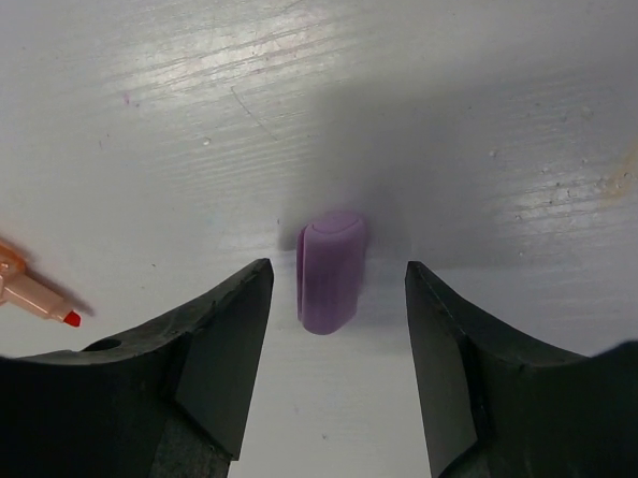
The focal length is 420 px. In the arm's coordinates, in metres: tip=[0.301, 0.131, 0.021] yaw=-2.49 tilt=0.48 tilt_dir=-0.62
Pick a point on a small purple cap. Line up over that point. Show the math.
Small purple cap: pixel (332, 269)
Where the gripper would land: (336, 271)
Gap right in the picture: about 0.000 m
Gap up in the picture: about 0.003 m
Picture right, in the arm's axes = (cos(yaw), sin(yaw)) = (cos(-2.49), sin(-2.49)) = (-0.795, -0.606)
Picture up, in the arm's axes = (-sin(yaw), cos(yaw)) = (0.606, -0.795)
Move = gap right * picture right + gap up * picture up = 0.000 * (-0.795, -0.606) + 0.003 * (0.606, -0.795) = (0.002, -0.002) m
New position = tip + move = (0.301, 0.131) + (0.002, -0.002) = (0.303, 0.129) m
Length of the move = sqrt(0.002^2 + (-0.002)^2) = 0.003 m
Lined up before the move (within 0.02 m)? 0.003 < 0.02, so yes
